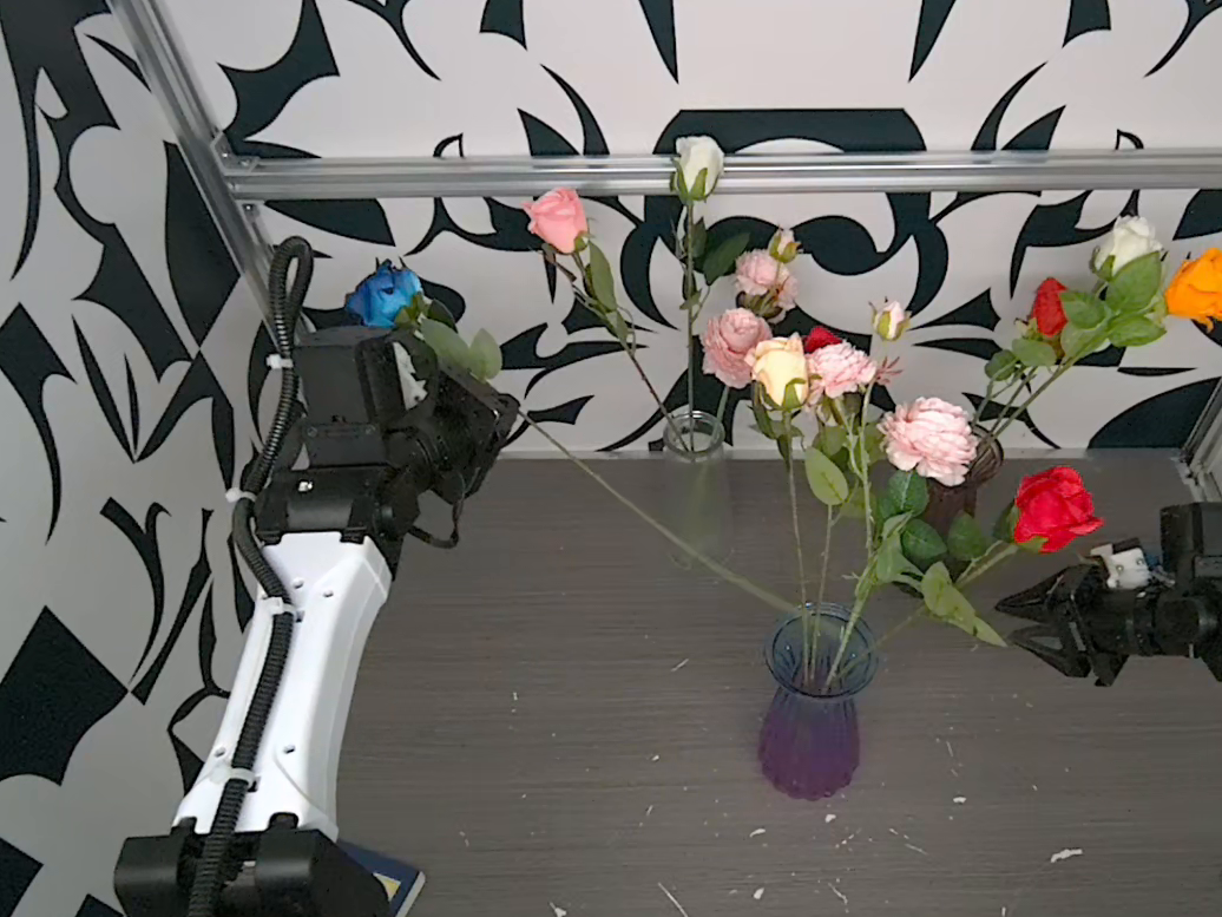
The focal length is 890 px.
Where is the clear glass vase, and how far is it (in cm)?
(697, 482), 104.7 cm
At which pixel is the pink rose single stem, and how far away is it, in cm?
(591, 273), 88.6 cm
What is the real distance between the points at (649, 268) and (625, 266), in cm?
2.8
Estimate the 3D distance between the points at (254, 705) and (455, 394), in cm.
30.8
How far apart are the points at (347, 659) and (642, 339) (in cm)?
71.6
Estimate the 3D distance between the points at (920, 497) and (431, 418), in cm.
38.3
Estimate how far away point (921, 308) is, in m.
1.12
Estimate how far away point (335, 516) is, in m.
0.53
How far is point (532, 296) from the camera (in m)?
1.10
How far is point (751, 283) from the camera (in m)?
0.92
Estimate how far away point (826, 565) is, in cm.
79.9
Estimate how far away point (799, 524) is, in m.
0.76
